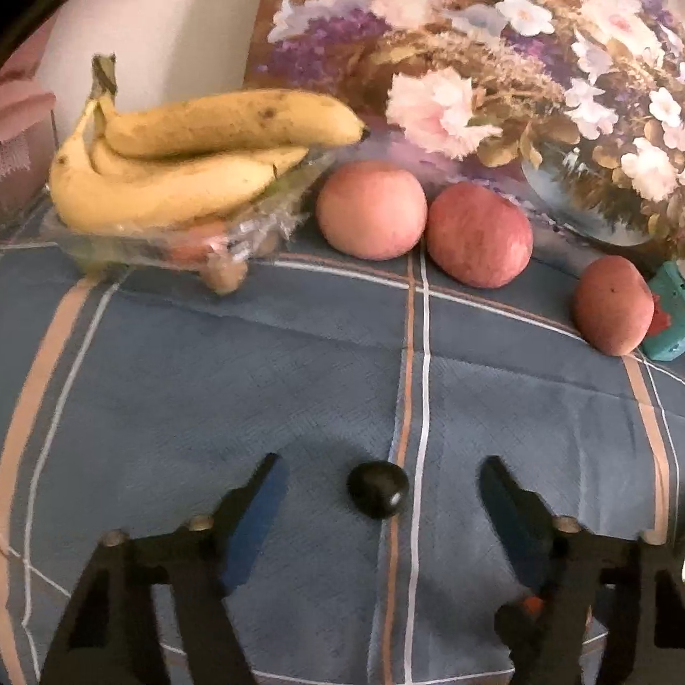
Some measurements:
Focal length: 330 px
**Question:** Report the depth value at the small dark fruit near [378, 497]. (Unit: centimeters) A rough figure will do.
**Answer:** 12 centimeters

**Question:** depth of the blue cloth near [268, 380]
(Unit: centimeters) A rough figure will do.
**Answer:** 15 centimeters

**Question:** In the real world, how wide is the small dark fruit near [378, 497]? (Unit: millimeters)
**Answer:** 25 millimeters

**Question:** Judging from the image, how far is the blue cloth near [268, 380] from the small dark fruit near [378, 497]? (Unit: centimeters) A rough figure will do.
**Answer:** 8 centimeters

